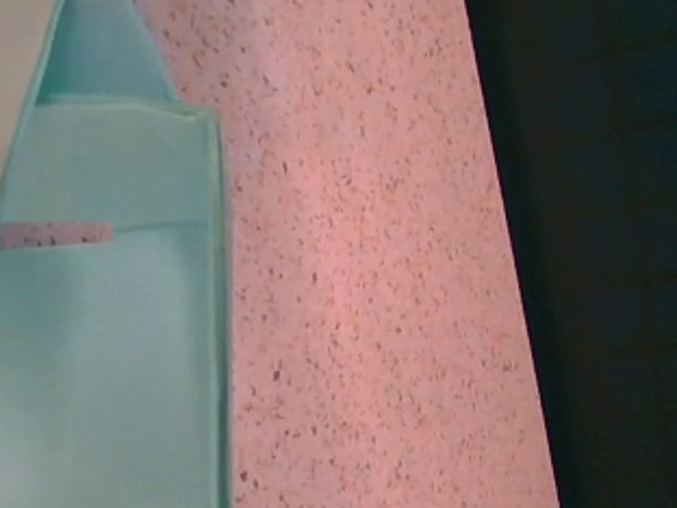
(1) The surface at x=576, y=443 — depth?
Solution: Maybe 499 mm.
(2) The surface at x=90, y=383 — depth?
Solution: Maybe 136 mm.
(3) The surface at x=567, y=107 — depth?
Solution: Maybe 461 mm.
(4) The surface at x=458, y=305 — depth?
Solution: Maybe 403 mm.
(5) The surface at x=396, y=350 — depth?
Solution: Maybe 348 mm.
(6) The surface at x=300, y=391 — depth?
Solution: Maybe 289 mm.
